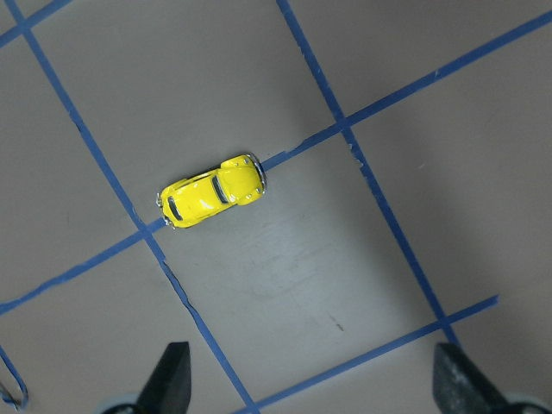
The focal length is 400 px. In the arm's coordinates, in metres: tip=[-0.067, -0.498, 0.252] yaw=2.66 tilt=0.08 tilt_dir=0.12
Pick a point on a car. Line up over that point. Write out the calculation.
Car: pixel (236, 183)
Going straight down, the gripper lands at: (308, 222)
Offset right in the image: about -0.070 m
Offset up in the image: about 0.046 m
Image right, in the arm's axes = (cos(yaw), sin(yaw)) = (cos(2.66), sin(2.66)) = (-0.886, 0.463)
Image up, in the arm's axes = (-sin(yaw), cos(yaw)) = (-0.463, -0.886)
Move = offset right * image right + offset up * image up = -0.070 * (-0.886, 0.463) + 0.046 * (-0.463, -0.886) = (0.041, -0.073) m
New position = tip + move = (-0.067, -0.498) + (0.041, -0.073) = (-0.026, -0.571) m
Length of the move = sqrt(0.041^2 + (-0.073)^2) = 0.084 m
Lined up before the move (within 0.02 m)? 0.084 >= 0.02, so no
